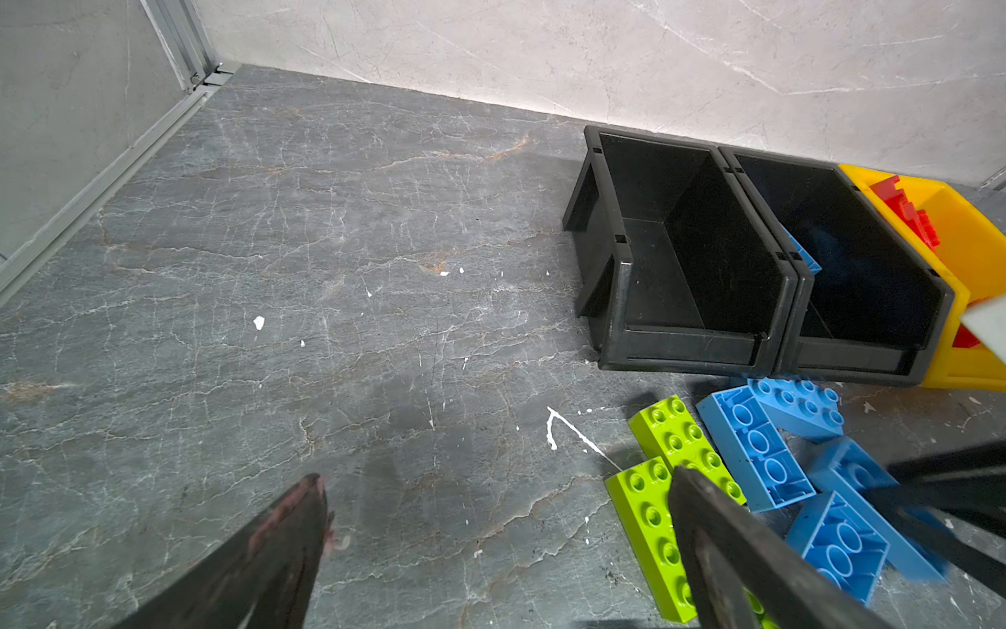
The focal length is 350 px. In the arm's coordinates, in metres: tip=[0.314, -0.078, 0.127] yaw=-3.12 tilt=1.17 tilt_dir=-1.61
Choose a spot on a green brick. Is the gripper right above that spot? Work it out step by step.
Green brick: pixel (647, 517)
Spot straight below the gripper: (468, 558)
Error right in the picture ≈ 0.091 m
Error up in the picture ≈ 0.015 m
Picture right, in the arm's axes = (cos(yaw), sin(yaw)) = (cos(-3.12), sin(-3.12)) = (-1.000, -0.022)
Picture up, in the arm's axes = (-sin(yaw), cos(yaw)) = (0.022, -1.000)
Move = error right × picture right + error up × picture up = 0.091 × (-1.000, -0.022) + 0.015 × (0.022, -1.000) = (-0.091, -0.017) m
New position = tip + move = (0.314, -0.078) + (-0.091, -0.017) = (0.223, -0.095) m
Distance to move = √((-0.091)² + (-0.017)²) = 0.093 m
Lined up (within 0.02 m)? 0.093 ≥ 0.02, so no
